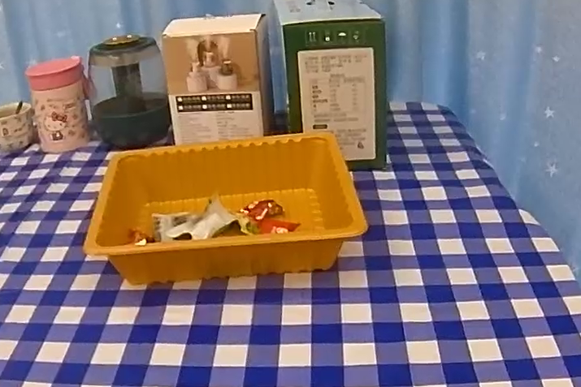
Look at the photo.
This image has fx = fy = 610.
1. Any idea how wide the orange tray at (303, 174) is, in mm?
273 millimetres
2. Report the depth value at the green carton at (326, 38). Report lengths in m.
0.684 metres
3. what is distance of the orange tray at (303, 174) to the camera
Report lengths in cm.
73.0 centimetres
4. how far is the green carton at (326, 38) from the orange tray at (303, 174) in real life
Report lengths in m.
0.170 metres
